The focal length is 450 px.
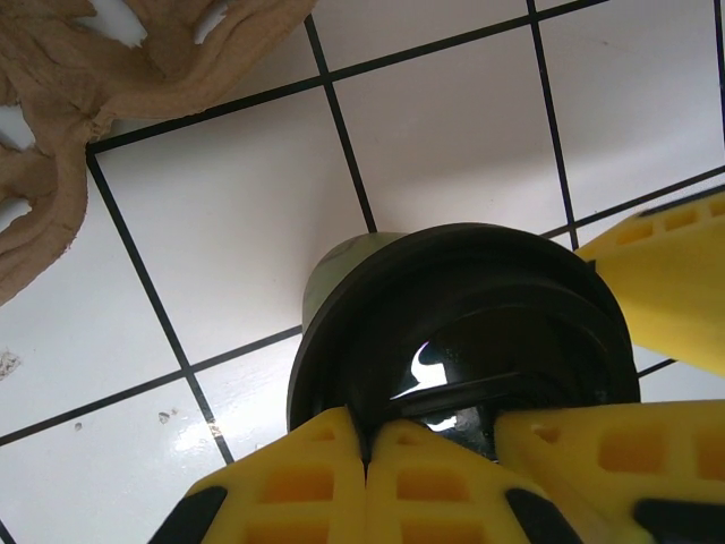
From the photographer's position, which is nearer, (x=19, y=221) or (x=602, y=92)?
(x=19, y=221)

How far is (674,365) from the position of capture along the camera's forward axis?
263 millimetres

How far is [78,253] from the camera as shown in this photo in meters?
0.181

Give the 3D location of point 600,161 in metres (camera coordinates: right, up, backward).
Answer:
(0.121, 0.057, -0.224)

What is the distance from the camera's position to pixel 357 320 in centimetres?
9.8

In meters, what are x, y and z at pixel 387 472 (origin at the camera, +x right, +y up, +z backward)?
(0.004, -0.030, -0.069)

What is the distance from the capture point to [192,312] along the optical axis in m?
0.196

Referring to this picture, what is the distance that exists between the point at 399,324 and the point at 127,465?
0.179 metres

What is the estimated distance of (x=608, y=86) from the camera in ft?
0.710

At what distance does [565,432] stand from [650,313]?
67 mm

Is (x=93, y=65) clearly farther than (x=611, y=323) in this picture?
Yes

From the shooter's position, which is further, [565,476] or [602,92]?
[602,92]

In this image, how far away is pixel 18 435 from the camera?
190mm

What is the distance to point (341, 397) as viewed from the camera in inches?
3.80

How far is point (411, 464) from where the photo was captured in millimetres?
72

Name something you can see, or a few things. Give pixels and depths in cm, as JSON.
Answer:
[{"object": "black lid", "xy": [465, 329], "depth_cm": 9.1}, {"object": "brown pulp carrier", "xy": [67, 147], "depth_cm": 13.6}]

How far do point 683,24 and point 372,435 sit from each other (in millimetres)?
257

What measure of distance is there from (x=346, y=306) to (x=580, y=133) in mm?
181
